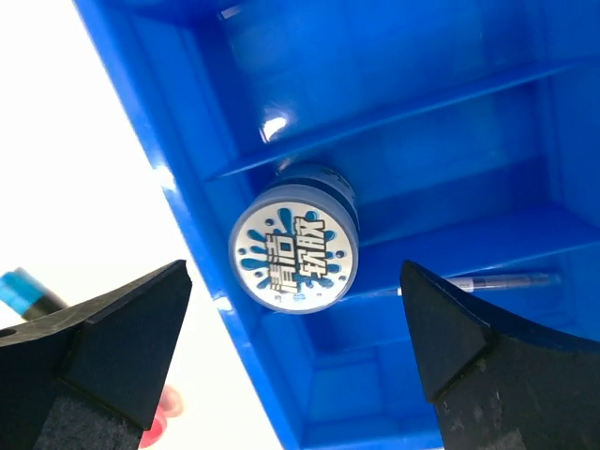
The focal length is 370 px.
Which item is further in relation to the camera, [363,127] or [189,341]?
[189,341]

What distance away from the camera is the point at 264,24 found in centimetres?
20.6

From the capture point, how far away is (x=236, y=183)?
21.8 cm

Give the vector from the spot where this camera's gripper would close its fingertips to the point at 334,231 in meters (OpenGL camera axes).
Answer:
(0.018, 0.015, -0.022)

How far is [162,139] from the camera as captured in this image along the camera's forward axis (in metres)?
0.158

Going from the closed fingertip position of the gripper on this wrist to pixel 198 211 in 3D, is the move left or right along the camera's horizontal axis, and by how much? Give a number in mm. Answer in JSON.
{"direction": "left", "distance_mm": 45}

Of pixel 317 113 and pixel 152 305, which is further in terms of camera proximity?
pixel 317 113

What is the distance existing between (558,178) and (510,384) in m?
0.182

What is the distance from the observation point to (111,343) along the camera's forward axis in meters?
0.091

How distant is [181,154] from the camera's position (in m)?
0.169

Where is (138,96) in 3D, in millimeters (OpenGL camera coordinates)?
(-70, 52, -151)

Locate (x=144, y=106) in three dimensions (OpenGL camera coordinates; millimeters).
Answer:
(-68, 49, -153)

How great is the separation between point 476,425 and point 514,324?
0.079ft

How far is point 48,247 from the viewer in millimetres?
287

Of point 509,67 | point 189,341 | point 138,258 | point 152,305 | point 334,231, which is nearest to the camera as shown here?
point 152,305

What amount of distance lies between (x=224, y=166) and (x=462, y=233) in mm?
148

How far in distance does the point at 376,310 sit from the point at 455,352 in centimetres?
17.5

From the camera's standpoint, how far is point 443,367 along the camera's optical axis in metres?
0.102

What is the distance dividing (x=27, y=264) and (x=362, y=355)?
0.276 m

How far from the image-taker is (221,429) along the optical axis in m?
0.335

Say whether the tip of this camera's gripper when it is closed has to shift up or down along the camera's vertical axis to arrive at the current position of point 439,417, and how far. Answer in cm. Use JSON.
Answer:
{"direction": "down", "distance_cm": 3.8}

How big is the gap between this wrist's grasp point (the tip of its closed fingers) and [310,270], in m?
0.032

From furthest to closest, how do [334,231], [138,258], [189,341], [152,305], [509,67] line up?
[189,341], [138,258], [509,67], [334,231], [152,305]

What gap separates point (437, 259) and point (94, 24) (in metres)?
0.196

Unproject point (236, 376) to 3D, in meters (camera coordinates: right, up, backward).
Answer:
(-0.060, -0.130, -0.309)

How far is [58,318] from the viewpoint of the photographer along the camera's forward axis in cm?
8.7
